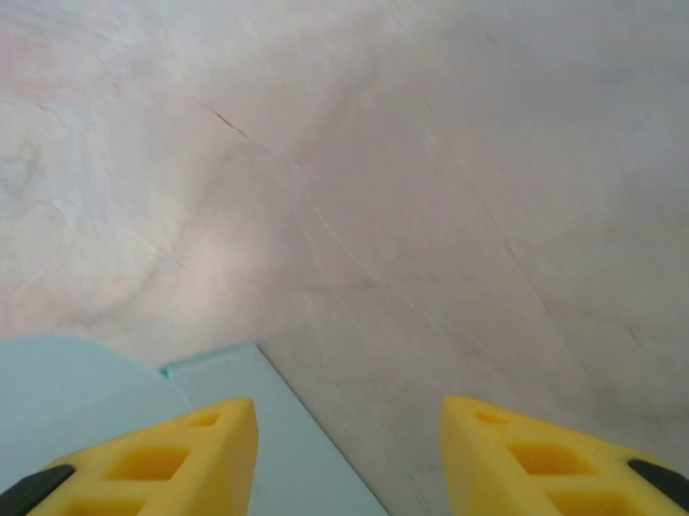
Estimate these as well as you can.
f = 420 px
Operator: For the spot at pixel <599, 57> and the spot at pixel <340, 88>, whose distance to the camera is larger?
Robot: spot at pixel <340, 88>
Operator: Estimate depth: the spot at pixel <445, 72>. Answer in meters.
Robot: 0.112
Operator: Tell me the distance between the camera and the spot at pixel <144, 146>. Answer in meters.
Robot: 0.202
Operator: Given the spot at pixel <228, 214> and the spot at pixel <565, 198>, return the one farther from the camera.
Robot: spot at pixel <228, 214>
Operator: What distance separates the spot at pixel <239, 55> from the camera, in meters?
Robot: 0.158
